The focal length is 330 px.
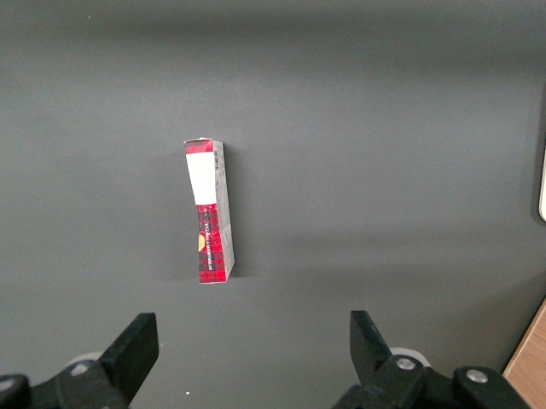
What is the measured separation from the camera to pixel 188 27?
485mm

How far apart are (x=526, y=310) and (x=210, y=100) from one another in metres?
0.638

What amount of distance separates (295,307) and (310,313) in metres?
0.028

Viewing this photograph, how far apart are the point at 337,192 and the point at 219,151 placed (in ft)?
0.642

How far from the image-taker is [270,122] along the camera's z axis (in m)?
0.510

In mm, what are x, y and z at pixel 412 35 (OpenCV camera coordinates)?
(202, -257, 486)

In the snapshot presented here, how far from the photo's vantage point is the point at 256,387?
0.601 meters

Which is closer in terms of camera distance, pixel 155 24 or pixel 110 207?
pixel 155 24

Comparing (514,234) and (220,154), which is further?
(514,234)

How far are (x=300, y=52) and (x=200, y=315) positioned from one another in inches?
17.97

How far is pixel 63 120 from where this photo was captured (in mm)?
509

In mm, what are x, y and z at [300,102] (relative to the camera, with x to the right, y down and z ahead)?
(39, -163, 505)

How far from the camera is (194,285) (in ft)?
1.865

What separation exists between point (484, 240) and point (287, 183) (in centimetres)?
34.1

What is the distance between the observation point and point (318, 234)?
54.4 cm

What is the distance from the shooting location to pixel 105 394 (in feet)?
0.273

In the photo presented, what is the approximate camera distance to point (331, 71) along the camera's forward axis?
1.625ft

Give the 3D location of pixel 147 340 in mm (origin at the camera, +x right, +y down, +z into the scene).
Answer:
(-50, 51, 129)

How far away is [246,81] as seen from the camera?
1.637 ft

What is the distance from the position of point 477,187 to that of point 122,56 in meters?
0.588
